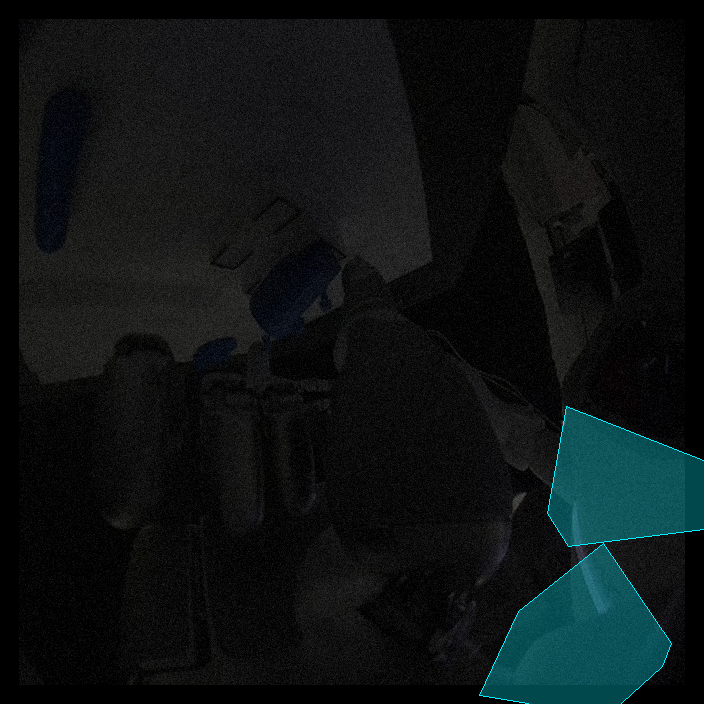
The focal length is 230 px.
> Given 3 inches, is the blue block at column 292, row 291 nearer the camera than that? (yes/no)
No
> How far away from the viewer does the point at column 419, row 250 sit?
10.4 inches
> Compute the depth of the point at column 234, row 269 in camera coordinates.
5.0 inches
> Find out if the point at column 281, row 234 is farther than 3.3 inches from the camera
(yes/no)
Yes
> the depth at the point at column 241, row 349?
15.8 inches
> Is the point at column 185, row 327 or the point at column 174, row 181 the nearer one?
The point at column 174, row 181
